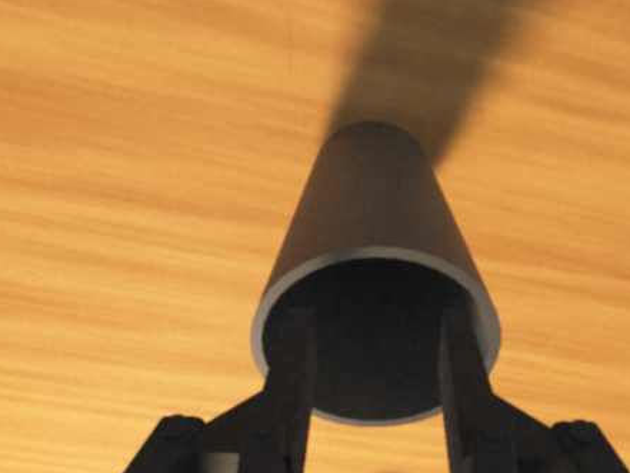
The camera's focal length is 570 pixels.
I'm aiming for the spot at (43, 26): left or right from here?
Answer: left
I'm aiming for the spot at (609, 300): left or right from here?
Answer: right
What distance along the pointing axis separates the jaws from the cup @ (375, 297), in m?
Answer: 0.060
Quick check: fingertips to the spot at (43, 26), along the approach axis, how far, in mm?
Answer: 103
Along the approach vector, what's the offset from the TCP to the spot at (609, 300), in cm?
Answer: 10.9
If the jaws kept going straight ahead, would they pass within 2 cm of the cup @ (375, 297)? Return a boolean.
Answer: false
